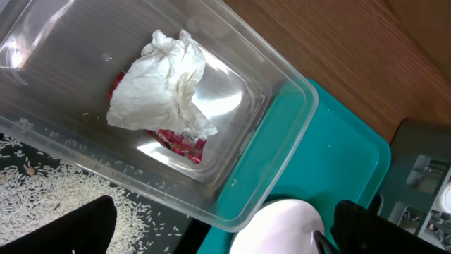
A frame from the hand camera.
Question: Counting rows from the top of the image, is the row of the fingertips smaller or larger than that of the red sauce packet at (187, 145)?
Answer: larger

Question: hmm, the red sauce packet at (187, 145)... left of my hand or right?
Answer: left

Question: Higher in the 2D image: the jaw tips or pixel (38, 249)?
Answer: the jaw tips

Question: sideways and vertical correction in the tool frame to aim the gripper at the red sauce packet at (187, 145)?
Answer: left by 0.048 m and down by 0.069 m

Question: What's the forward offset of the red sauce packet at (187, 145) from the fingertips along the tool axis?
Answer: roughly 0.168 m

